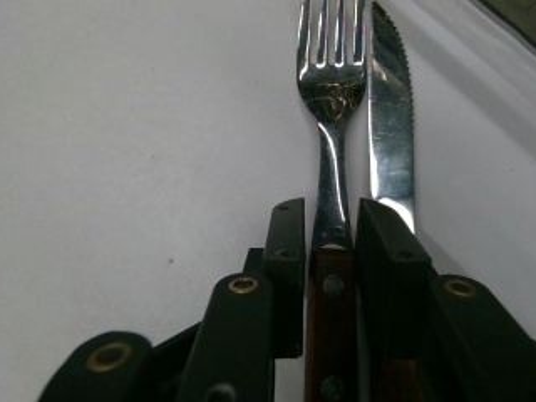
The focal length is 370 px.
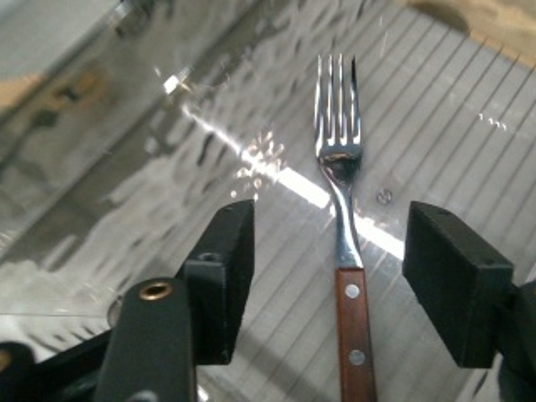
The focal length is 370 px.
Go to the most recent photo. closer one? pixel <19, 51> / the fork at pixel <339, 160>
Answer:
The fork at pixel <339, 160>
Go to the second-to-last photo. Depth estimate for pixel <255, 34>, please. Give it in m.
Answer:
0.131 metres
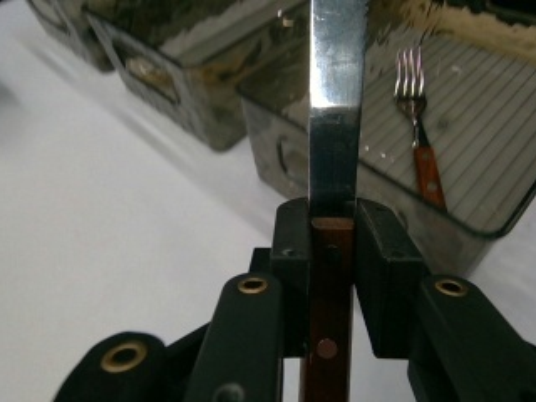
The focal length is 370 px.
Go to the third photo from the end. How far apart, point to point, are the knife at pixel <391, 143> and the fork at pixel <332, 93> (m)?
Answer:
0.026 metres
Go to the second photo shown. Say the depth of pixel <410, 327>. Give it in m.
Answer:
0.158 metres
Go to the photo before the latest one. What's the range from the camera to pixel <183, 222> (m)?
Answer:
0.187 metres
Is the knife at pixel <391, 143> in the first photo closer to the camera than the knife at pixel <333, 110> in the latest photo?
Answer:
No
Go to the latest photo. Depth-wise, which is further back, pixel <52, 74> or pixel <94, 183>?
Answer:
Pixel <52, 74>
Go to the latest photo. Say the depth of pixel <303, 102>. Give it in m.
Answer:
0.257 metres
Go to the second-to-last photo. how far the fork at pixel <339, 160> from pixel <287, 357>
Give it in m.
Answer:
0.097 metres
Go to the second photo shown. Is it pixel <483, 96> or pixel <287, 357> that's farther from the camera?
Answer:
Pixel <483, 96>
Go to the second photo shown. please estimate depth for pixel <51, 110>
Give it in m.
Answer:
0.134 metres
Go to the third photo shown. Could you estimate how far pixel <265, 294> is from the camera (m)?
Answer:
0.066 metres
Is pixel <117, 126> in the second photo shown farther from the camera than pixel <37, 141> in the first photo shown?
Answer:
Yes
